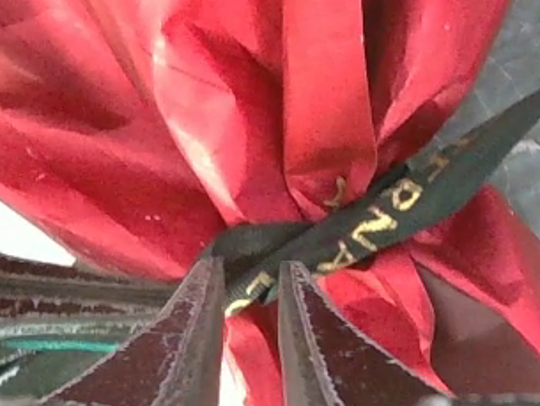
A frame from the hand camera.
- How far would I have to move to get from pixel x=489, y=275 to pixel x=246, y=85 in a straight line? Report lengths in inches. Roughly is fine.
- Approximately 3 in
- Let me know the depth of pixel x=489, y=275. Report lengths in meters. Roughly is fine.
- Approximately 0.16 m
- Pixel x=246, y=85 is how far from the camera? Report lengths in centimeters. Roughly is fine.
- Approximately 15 cm
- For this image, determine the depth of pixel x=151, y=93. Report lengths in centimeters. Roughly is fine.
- Approximately 15 cm
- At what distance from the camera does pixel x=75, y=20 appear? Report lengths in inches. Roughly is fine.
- Approximately 7 in
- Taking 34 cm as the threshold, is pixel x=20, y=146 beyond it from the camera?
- No
